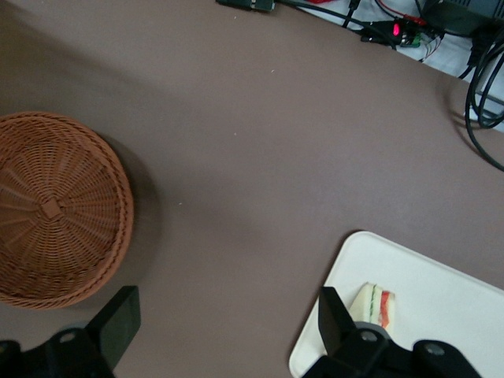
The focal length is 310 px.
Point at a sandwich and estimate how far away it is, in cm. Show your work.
Position in the image: (377, 303)
Endpoints: (353, 299), (393, 311)
Span in the image = √((393 − 353)² + (311 − 299)²) = 42 px
Actual span ≈ 6.2 cm
Distance from the camera = focal length × actual span ÷ span in the image = 310 × 6.2 ÷ 42 = 45.8 cm
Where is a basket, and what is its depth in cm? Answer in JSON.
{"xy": [56, 209], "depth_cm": 48.6}
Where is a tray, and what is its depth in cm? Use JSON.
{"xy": [441, 291], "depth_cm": 48.1}
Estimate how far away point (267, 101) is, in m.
0.482
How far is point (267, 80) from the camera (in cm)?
48.1
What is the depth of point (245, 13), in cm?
48.0
